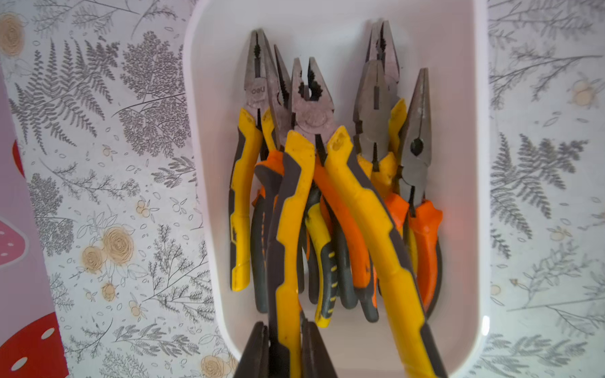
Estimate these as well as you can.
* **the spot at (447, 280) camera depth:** 5.9 in
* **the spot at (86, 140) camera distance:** 9.1 in
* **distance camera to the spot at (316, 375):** 2.3 in
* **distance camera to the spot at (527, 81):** 6.8 in
